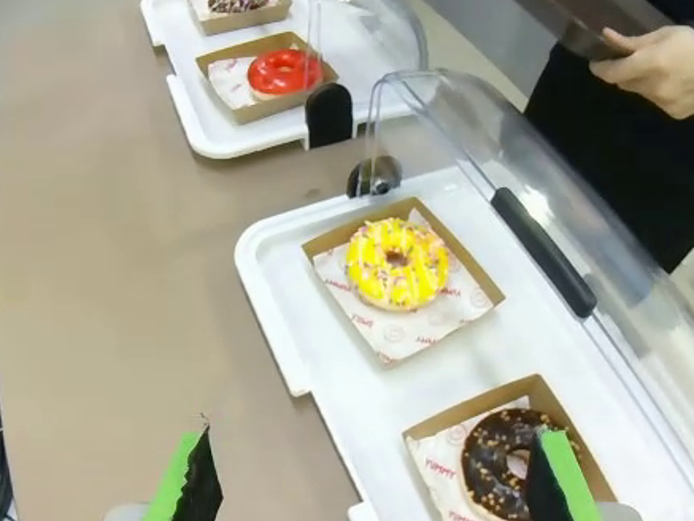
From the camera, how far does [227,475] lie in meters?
0.42

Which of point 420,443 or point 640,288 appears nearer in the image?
point 640,288

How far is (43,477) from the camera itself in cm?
40.5

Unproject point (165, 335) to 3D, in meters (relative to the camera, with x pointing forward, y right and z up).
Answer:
(0.492, -0.161, -0.066)

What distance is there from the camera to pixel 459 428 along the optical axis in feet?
1.42

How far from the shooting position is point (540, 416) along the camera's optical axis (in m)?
0.42

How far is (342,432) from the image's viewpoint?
1.432 ft

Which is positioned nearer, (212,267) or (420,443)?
(420,443)

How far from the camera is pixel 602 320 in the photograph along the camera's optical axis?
0.29 meters

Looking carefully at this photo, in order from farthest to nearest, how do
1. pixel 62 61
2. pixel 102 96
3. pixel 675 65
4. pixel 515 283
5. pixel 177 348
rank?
pixel 62 61 > pixel 102 96 > pixel 515 283 > pixel 177 348 > pixel 675 65

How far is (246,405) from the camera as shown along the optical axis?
17.91 inches

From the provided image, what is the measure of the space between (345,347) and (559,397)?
0.19 meters

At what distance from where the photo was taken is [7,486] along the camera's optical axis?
51.9 cm

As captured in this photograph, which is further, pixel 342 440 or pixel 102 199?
pixel 102 199

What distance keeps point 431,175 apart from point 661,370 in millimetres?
353

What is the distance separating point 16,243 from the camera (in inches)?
21.70

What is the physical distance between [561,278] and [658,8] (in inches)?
16.01

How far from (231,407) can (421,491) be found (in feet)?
0.55

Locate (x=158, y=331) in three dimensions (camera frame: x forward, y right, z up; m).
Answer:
(0.495, -0.169, -0.062)

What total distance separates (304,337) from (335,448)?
10.1 cm

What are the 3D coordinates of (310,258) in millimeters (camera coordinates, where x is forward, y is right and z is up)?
(524, -33, 2)

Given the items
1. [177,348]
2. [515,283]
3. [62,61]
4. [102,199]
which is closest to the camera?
[177,348]

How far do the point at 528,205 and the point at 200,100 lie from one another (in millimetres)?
476
